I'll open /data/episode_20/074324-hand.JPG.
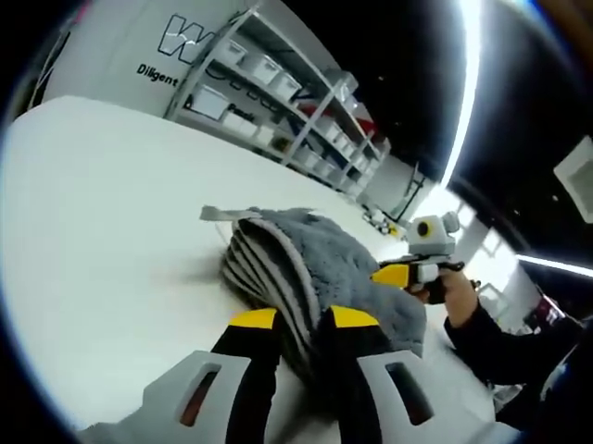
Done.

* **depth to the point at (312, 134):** 3.12 meters
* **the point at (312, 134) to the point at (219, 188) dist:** 3.17 meters
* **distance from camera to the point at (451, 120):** 2.22 meters
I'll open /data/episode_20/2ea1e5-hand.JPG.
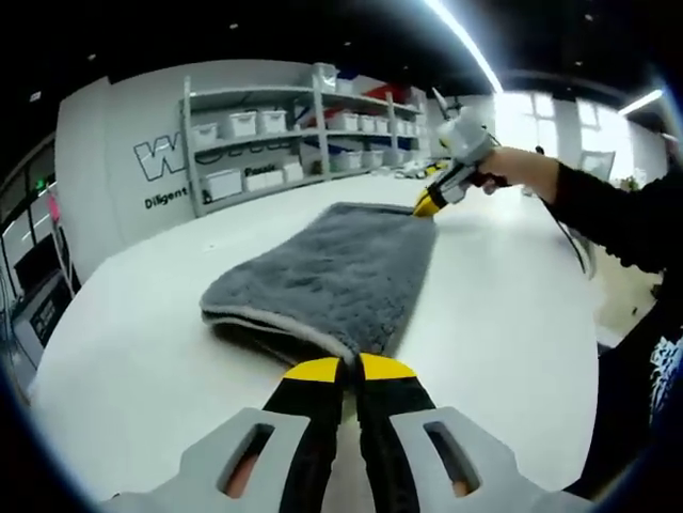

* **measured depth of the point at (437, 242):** 0.31 meters
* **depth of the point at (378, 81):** 3.23 meters
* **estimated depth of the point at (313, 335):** 0.13 meters
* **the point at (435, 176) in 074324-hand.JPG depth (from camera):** 4.66 meters
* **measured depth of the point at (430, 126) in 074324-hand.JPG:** 2.86 meters
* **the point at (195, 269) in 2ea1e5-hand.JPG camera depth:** 0.32 meters
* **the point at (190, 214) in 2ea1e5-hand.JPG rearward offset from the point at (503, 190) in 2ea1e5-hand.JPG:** 1.36 meters
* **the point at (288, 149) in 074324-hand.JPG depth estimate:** 2.35 meters
